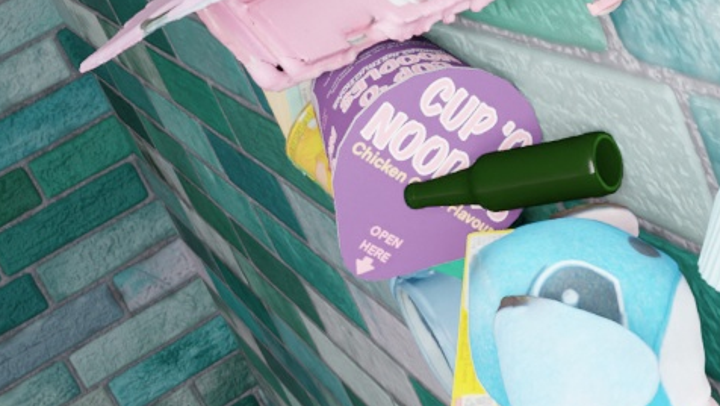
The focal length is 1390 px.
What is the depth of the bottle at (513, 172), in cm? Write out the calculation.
Edge pixels: (404, 202), (622, 158)
True size ≈ 11.4 cm
Apparent size = √((622 − 404)² + (202 − 158)²) = 222 px
Distance = focal length × true size ÷ apparent size = 1390 × 11.4 ÷ 222 = 71.4 cm
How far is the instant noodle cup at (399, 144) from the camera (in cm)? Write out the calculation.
Edge pixels: (416, 37), (416, 273)
True size ≈ 13.8 cm
Apparent size = 273 − 37 = 236 px
Distance = focal length × true size ÷ apparent size = 1390 × 13.8 ÷ 236 = 81.3 cm
